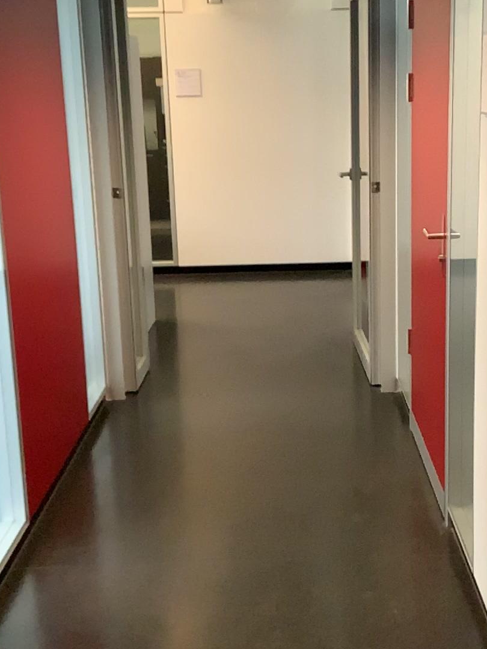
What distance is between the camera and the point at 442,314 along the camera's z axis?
3.35 meters

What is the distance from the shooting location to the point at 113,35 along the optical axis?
4.76m

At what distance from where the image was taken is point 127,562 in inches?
130

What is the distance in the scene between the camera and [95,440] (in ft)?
14.7

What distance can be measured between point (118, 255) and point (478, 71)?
262 centimetres

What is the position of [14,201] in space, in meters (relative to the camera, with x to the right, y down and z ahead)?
(-0.81, -0.44, 3.46)

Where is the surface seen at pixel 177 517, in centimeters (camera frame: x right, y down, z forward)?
(-24, 72, 362)

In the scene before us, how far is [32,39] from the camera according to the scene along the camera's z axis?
12.1ft

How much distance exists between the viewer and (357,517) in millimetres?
3557

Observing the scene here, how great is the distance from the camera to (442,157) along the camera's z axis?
334 centimetres

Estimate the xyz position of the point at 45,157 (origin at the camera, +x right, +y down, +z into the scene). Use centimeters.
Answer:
(-78, -66, 381)

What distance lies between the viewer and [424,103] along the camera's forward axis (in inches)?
149

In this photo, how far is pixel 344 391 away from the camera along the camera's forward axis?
4892 millimetres
